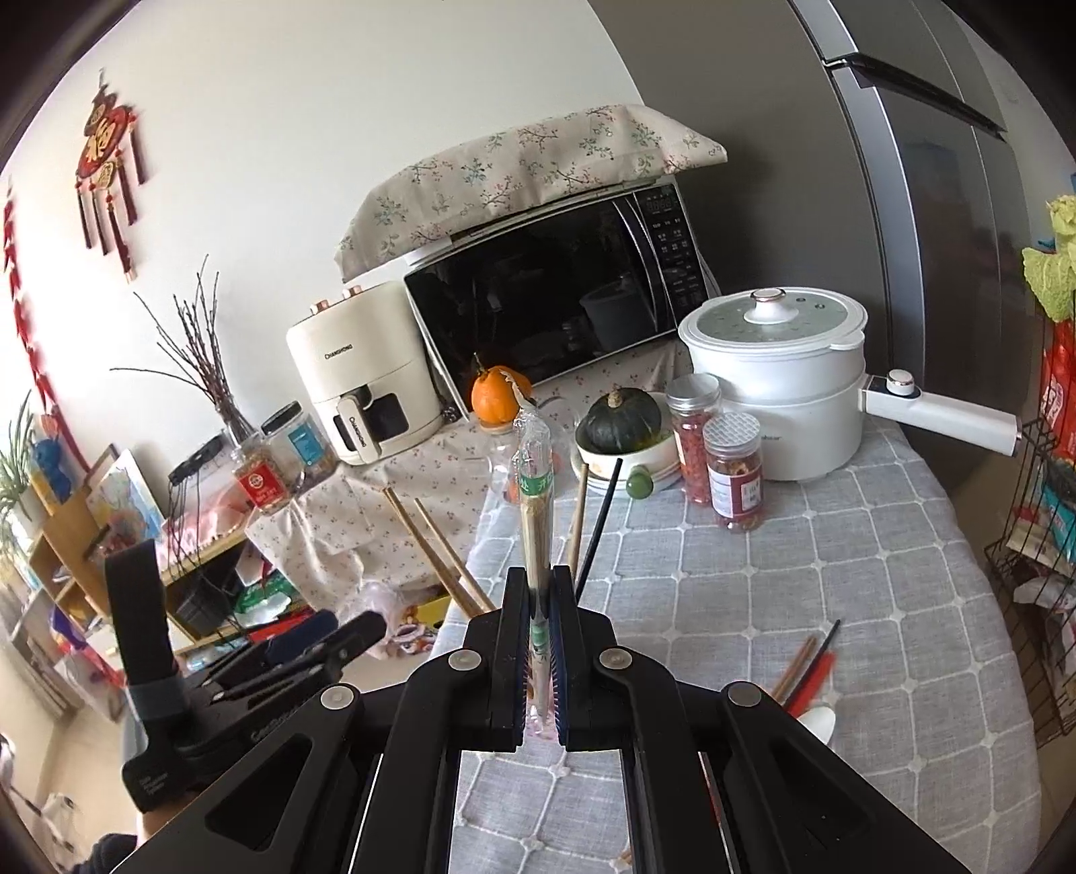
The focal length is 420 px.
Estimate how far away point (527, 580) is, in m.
0.11
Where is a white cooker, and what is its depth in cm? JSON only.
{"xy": [782, 350], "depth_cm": 32.8}
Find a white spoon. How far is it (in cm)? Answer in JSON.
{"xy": [820, 721], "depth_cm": 20.9}
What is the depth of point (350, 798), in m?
0.05
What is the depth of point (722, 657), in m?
0.31
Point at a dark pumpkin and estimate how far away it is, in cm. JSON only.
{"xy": [622, 423], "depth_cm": 49.8}
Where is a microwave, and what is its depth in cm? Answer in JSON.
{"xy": [558, 286], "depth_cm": 57.4}
